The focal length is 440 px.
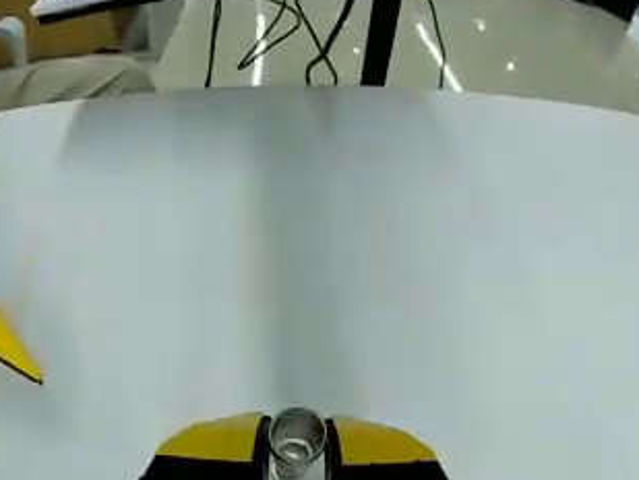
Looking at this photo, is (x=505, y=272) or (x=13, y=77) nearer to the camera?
(x=505, y=272)

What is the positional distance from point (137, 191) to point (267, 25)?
220.2cm

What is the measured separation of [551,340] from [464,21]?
287.7cm

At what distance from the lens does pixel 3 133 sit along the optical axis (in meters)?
0.332

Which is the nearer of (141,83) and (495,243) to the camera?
(495,243)

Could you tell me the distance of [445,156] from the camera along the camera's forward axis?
1.177 ft

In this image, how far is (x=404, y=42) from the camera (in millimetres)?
2228

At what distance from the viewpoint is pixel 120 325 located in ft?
0.775

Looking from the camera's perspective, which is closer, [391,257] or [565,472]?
[565,472]

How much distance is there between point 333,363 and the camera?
9.38 inches

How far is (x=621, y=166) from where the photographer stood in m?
0.390

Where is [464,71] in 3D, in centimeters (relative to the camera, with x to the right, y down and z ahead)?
(77.9, -88.3, 211.1)

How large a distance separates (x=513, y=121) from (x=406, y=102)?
0.385ft

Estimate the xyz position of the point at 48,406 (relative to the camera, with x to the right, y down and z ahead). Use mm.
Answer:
(-149, 95, 198)

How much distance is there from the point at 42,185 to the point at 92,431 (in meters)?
0.204

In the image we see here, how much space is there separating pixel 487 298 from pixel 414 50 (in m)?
2.220

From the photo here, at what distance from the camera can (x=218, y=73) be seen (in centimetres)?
183.9

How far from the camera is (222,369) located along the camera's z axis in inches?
9.00

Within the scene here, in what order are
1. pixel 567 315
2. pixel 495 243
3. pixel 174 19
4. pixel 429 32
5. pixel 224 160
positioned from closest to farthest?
pixel 567 315
pixel 495 243
pixel 224 160
pixel 174 19
pixel 429 32

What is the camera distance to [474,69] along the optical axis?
214.1 cm

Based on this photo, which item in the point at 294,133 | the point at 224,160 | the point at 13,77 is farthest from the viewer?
the point at 13,77

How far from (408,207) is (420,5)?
289.6 cm

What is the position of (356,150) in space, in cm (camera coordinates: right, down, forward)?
(3.1, -7.3, 35.1)
